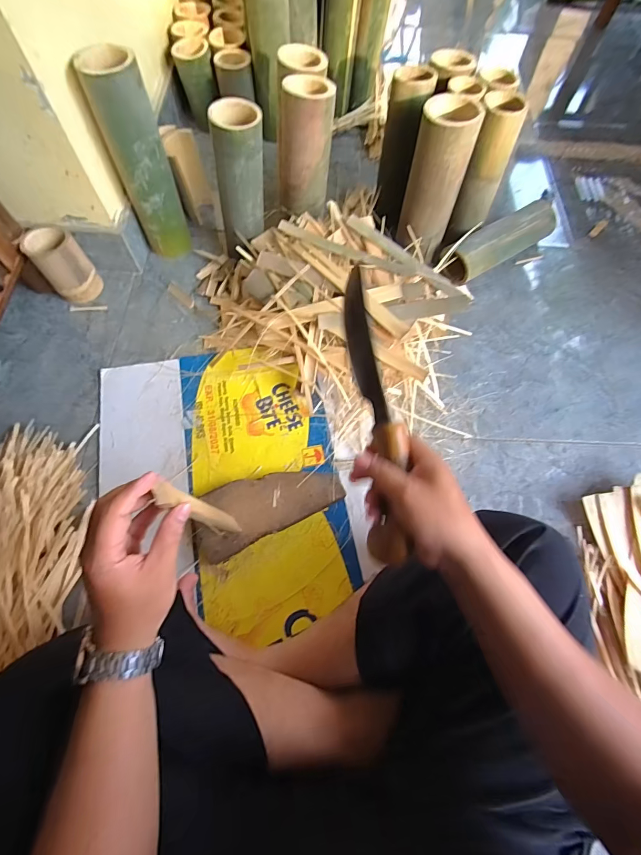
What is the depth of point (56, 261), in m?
0.720
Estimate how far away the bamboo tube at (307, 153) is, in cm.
73.9
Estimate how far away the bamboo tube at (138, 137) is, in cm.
72.8
